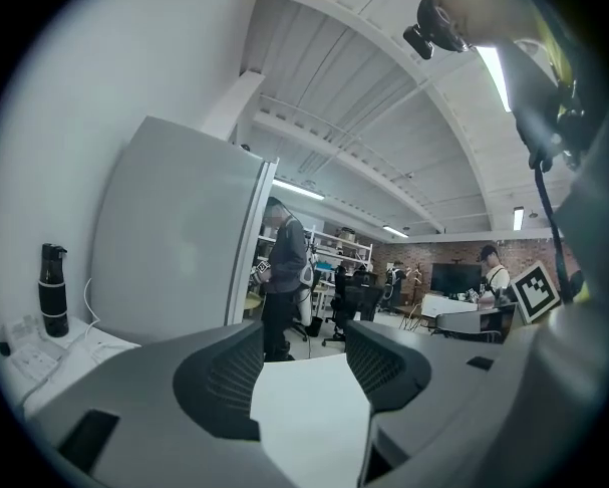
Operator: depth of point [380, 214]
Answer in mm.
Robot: 4028 millimeters
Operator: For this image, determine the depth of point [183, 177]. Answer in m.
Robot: 0.394 meters
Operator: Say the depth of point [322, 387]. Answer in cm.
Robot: 35.3 centimeters
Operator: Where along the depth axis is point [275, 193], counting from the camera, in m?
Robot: 3.561 meters
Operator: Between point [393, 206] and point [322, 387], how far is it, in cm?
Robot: 397.6 centimeters
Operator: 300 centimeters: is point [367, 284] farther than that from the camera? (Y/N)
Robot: N
